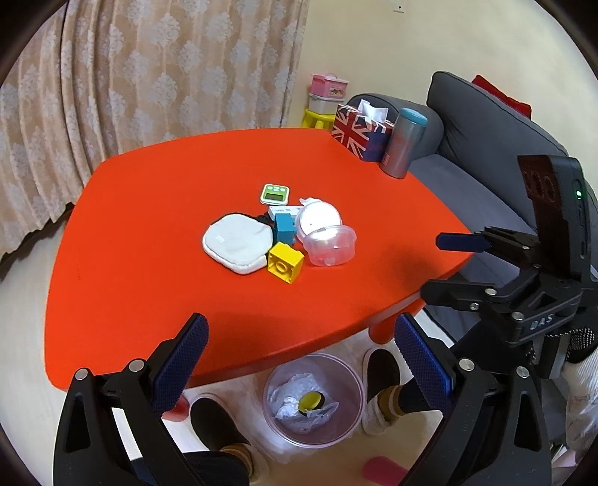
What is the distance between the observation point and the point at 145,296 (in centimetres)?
20.3

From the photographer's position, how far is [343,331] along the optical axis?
0.746 ft

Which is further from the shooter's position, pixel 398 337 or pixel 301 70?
pixel 301 70

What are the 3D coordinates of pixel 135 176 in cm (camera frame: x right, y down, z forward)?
(-31.8, -14.7, 33.8)

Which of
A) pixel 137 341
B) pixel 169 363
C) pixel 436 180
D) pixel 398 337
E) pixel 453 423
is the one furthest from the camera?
pixel 436 180

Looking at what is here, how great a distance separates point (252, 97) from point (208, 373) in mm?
1360

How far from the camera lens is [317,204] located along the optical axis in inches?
10.97

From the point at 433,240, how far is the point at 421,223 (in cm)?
4.2

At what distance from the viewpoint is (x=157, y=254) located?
0.240 m

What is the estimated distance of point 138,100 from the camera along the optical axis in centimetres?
68.5

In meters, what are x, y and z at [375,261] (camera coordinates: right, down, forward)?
(0.096, 0.011, 0.290)

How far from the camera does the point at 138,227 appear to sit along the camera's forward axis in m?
0.262

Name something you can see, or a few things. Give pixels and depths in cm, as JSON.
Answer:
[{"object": "red table", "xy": [157, 232], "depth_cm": 26.3}]

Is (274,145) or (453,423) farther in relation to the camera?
(274,145)

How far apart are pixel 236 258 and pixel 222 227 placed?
0.052m

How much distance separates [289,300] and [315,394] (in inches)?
16.75

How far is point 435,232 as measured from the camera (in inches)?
14.29

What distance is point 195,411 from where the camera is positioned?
44.6 cm
